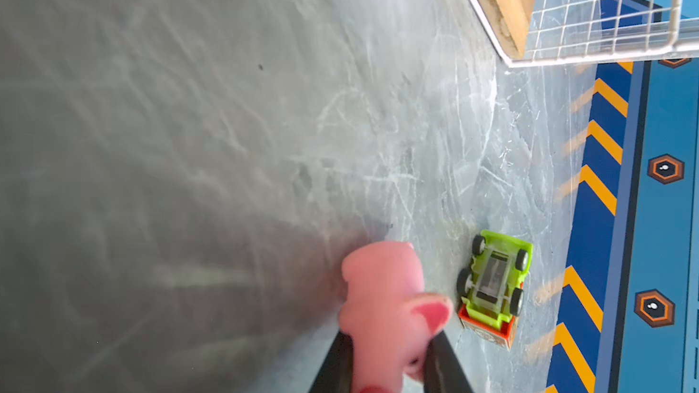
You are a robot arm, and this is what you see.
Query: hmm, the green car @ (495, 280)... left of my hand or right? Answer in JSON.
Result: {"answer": "right"}
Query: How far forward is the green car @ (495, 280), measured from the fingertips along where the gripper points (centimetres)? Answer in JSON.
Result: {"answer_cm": 6.3}
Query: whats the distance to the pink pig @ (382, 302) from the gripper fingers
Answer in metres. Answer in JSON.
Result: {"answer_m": 0.016}
